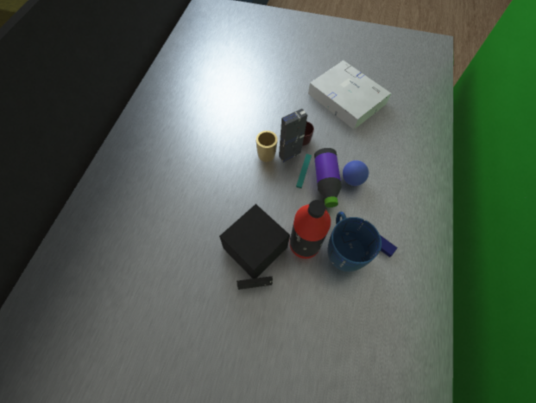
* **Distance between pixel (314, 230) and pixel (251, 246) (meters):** 0.13m
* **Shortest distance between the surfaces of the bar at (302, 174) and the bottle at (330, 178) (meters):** 0.01m
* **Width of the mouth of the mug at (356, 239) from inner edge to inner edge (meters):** 0.09m
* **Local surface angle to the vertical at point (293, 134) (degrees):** 0 deg
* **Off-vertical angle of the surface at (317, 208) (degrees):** 90 deg
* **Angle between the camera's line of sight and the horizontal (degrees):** 63 deg
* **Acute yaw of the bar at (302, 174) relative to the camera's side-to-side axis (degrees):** 73 deg
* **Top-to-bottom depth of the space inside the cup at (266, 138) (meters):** 0.06m
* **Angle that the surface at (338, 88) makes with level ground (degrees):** 0 deg
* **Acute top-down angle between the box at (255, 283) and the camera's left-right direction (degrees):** 8 deg
